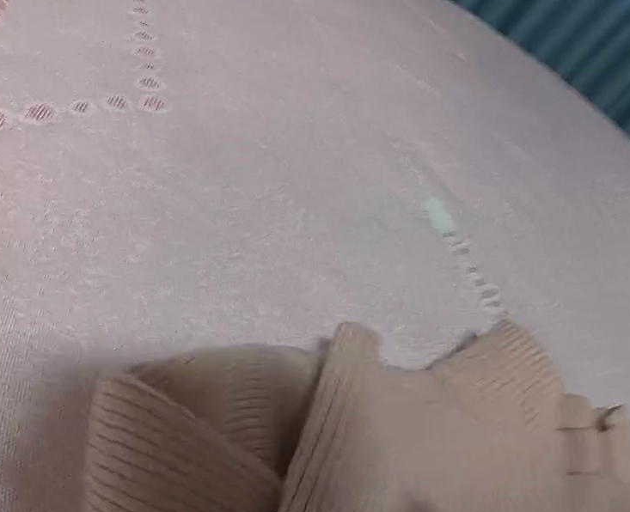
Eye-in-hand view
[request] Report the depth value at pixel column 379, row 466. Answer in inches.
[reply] approx. 6 in
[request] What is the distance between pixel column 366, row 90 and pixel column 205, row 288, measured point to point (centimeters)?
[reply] approx. 31 cm
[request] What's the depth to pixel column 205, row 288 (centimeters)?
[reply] approx. 22 cm
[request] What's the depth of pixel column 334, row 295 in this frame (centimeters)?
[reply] approx. 25 cm
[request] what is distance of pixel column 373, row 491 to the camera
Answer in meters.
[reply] approx. 0.15 m
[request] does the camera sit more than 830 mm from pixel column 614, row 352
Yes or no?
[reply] no
